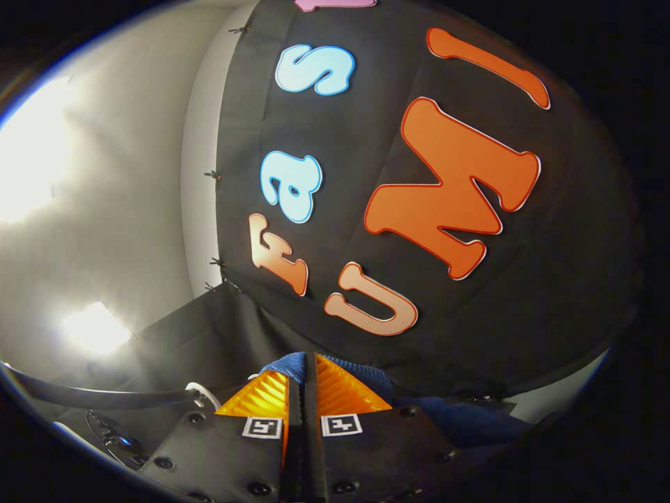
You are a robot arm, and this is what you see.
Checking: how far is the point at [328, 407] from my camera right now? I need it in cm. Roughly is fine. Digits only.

8

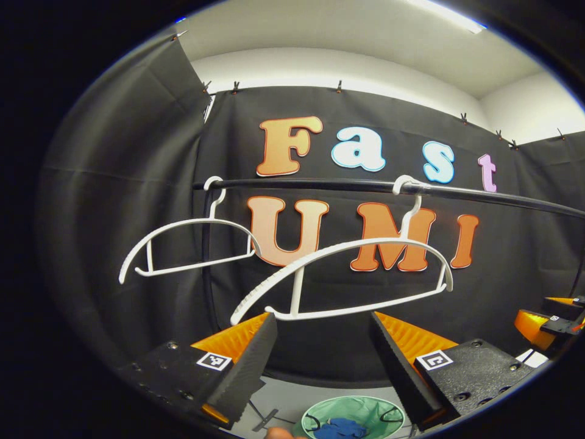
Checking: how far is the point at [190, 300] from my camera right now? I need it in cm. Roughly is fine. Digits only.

74

